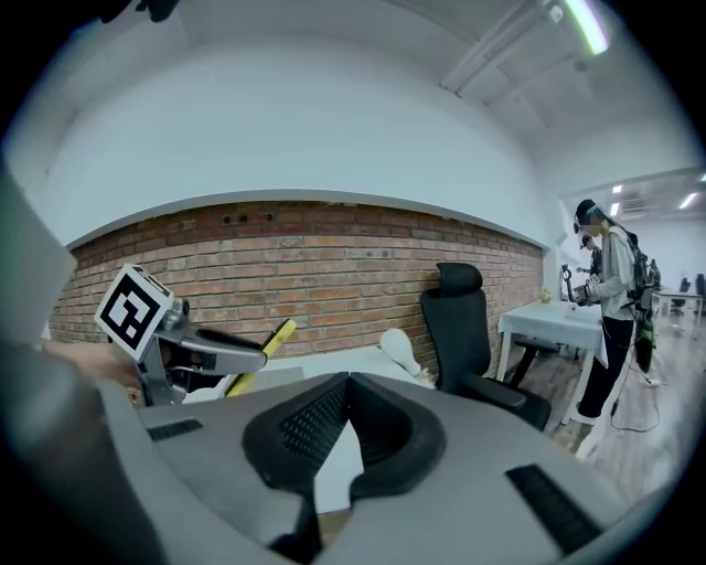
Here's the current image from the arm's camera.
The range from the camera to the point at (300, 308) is 0.68 m.
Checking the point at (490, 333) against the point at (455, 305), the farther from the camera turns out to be the point at (490, 333).
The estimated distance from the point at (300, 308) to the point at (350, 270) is 0.27 m.
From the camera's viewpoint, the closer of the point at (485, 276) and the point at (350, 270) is the point at (350, 270).
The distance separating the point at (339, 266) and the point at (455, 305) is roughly 0.60 m.
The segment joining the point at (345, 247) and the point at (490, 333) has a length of 1.25 m.
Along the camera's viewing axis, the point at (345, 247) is 0.73 m out.
